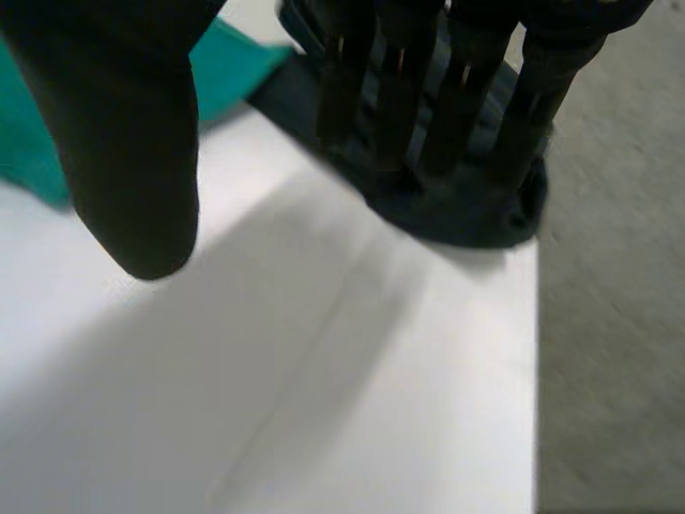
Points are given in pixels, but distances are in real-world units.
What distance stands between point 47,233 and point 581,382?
3.048ft

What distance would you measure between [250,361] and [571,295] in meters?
0.725

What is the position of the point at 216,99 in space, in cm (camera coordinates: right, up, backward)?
(-7.0, 8.9, -24.2)

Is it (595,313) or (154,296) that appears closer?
(154,296)

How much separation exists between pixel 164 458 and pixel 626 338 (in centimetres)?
83.4

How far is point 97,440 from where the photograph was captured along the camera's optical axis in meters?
0.121

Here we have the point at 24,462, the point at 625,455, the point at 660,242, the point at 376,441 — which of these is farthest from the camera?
the point at 625,455

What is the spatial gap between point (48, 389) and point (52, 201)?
0.071m

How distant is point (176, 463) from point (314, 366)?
64 millimetres

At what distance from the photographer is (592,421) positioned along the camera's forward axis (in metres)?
0.862

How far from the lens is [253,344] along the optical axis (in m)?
0.166

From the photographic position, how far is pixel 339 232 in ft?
0.768

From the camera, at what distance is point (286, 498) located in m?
0.139

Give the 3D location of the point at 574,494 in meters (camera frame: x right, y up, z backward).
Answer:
(0.570, -0.583, -1.010)

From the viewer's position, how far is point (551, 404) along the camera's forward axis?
0.883m

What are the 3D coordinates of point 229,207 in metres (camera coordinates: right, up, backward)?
(-0.052, 0.022, -0.202)

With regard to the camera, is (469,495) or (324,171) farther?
(324,171)

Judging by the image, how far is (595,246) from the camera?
2.211 feet

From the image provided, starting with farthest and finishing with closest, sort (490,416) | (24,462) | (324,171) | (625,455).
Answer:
(625,455) → (324,171) → (490,416) → (24,462)

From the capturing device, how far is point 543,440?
950mm

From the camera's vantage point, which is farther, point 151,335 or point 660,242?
point 660,242

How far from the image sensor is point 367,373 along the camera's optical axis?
0.616 ft
